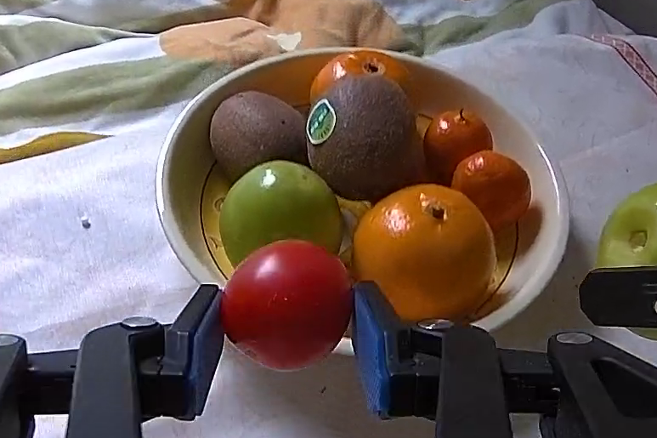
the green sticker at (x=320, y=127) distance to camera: 28.5 cm
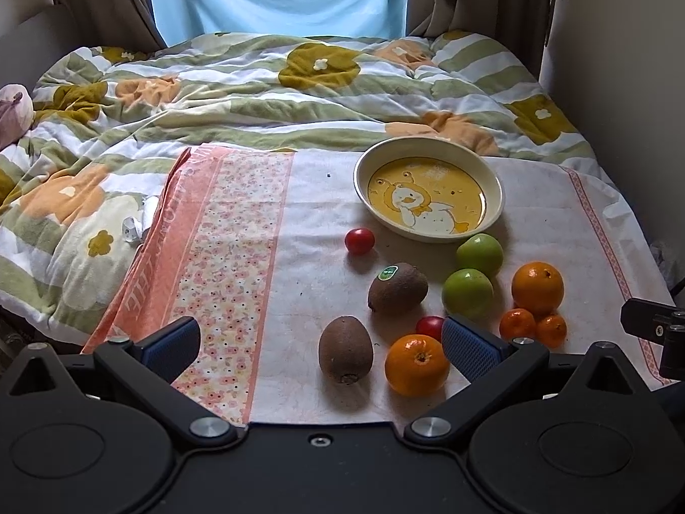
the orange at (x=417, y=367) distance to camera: 29.9 cm
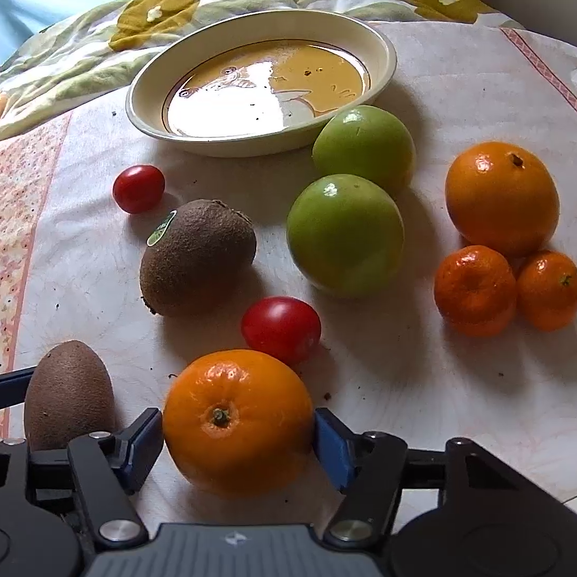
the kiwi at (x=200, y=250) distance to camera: 17.3 cm
